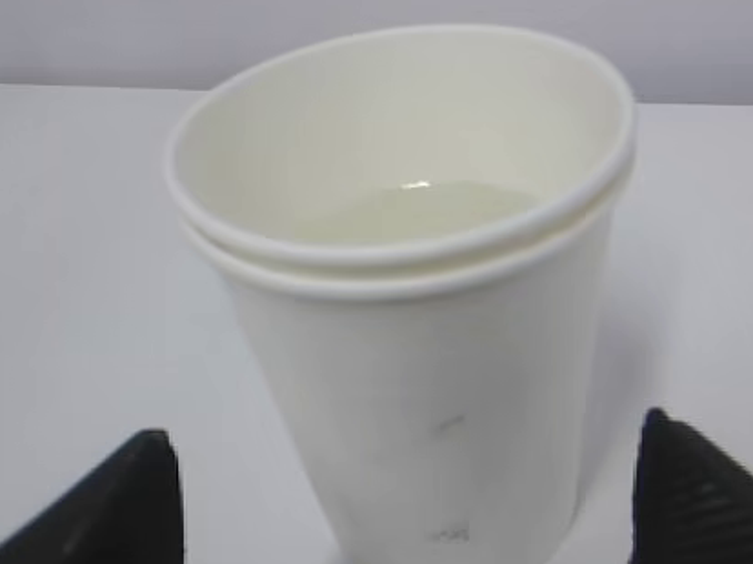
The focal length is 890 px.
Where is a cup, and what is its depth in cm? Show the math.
Position in the image: (397, 193)
Edge pixels: (336, 536), (421, 28)
Span in the image = √((421 − 336)² + (536 − 28)²) = 515 px
Physical span ≈ 10.1 cm
Depth = focal length × physical span / span in the image = 890 × 10.1 / 515 = 17.5 cm
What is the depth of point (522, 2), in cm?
33.6
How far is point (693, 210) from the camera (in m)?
0.268
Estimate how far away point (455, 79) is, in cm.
17.2
